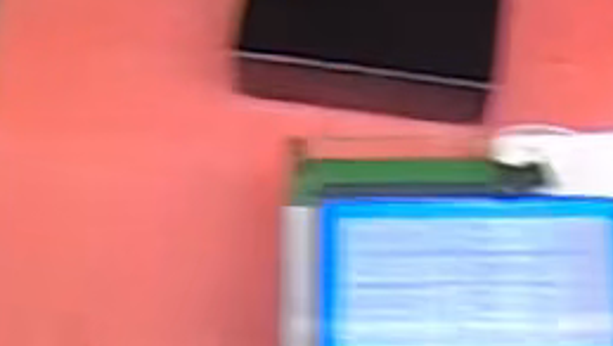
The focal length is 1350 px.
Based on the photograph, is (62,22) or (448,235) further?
(62,22)

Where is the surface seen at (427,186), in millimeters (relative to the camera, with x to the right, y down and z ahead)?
(30, 3, 332)

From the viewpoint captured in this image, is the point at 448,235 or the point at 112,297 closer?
the point at 448,235

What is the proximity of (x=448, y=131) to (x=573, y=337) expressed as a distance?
3.02 inches

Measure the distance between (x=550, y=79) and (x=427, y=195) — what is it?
69 mm

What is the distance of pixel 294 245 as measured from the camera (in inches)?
13.15

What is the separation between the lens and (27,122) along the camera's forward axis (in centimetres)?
38.3

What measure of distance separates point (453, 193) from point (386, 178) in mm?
17

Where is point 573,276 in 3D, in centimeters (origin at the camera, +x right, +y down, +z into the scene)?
(6.5, 2.5, 32.5)

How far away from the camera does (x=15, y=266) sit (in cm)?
37.4

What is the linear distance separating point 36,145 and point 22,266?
0.034 meters

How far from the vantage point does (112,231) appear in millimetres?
373

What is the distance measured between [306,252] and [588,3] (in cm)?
11.9

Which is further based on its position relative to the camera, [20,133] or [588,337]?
[20,133]

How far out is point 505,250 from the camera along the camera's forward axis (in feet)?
1.080

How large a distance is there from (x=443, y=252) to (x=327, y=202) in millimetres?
31

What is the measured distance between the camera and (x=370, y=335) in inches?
12.74

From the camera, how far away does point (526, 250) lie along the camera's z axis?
1.079 feet

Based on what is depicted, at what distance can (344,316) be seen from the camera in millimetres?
326

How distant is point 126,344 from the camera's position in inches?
14.41

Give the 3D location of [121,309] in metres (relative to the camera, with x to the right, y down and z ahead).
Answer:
(-0.049, 0.036, 0.369)
